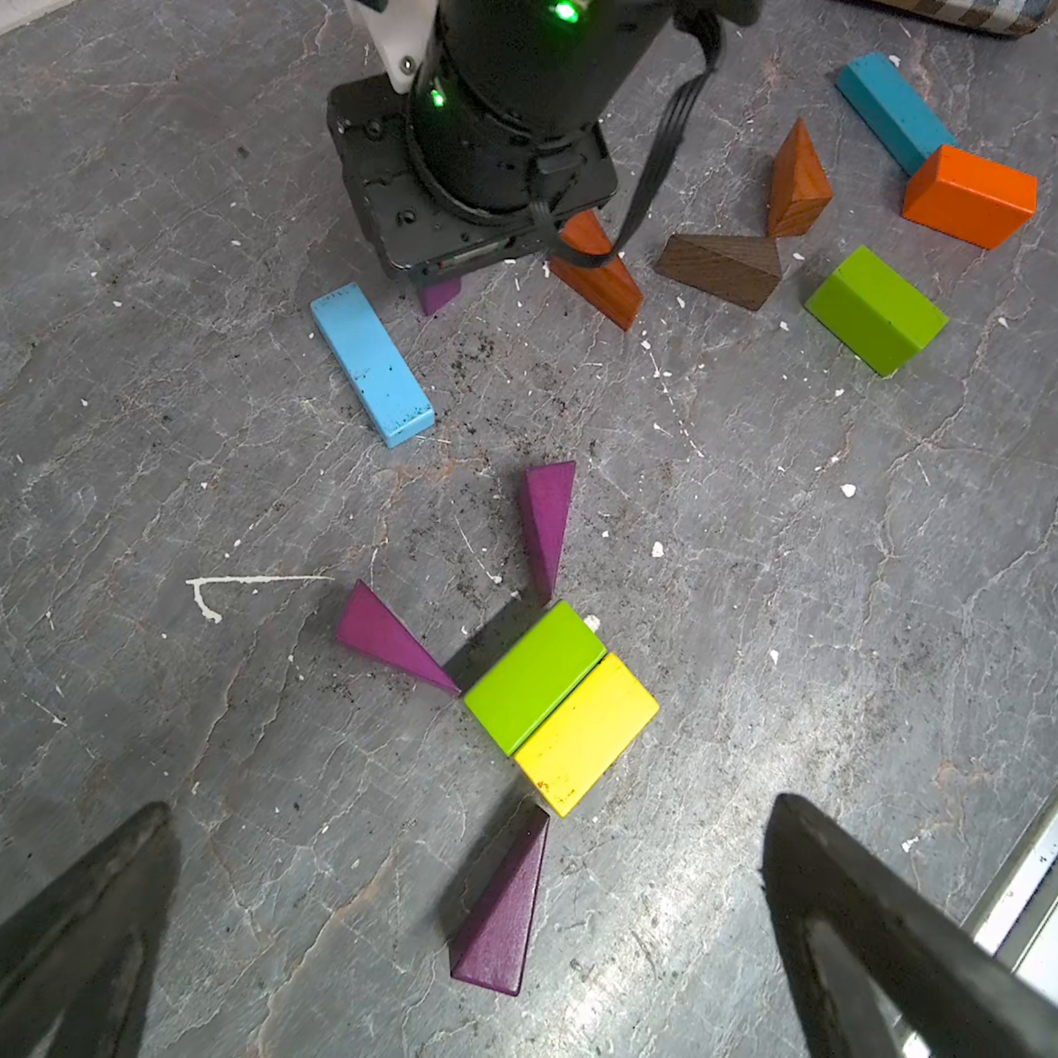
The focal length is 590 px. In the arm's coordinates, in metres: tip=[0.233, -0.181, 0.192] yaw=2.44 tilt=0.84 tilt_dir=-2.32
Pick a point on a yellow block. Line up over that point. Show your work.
Yellow block: at (593, 725)
Going straight down, the gripper lands at: (454, 786)
Gap right in the image ≈ 0.057 m
Gap up in the image ≈ 0.023 m
Image right, in the arm's axes = (cos(yaw), sin(yaw)) = (cos(2.44), sin(2.44)) = (-0.764, 0.645)
Image up, in the arm's axes = (-sin(yaw), cos(yaw)) = (-0.645, -0.764)
Move = gap right × image right + gap up × image up = 0.057 × (-0.764, 0.645) + 0.023 × (-0.645, -0.764) = (-0.058, 0.019) m
Target = tip + move = (0.233, -0.181) + (-0.058, 0.019) = (0.175, -0.162) m
Length of the move = √((-0.058)² + 0.019²) = 0.061 m
Already lined up (within 0.02 m)? 0.061 ≥ 0.02, so no
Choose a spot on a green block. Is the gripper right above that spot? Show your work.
Green block: at (870, 306)
Going straight down, the gripper lands at: (454, 786)
Gap right in the image ≈ 0.222 m
Gap up in the image ≈ 0.220 m
Image right, in the arm's axes = (cos(yaw), sin(yaw)) = (cos(2.44), sin(2.44)) = (-0.764, 0.645)
Image up, in the arm's axes = (-sin(yaw), cos(yaw)) = (-0.645, -0.764)
Move = gap right × image right + gap up × image up = 0.222 × (-0.764, 0.645) + 0.220 × (-0.645, -0.764) = (-0.312, -0.025) m
Target = tip + move = (0.233, -0.181) + (-0.312, -0.025) = (-0.079, -0.206) m
Length of the move = √((-0.312)² + (-0.025)²) = 0.313 m
Lined up (within 0.02 m)? 0.313 ≥ 0.02, so no
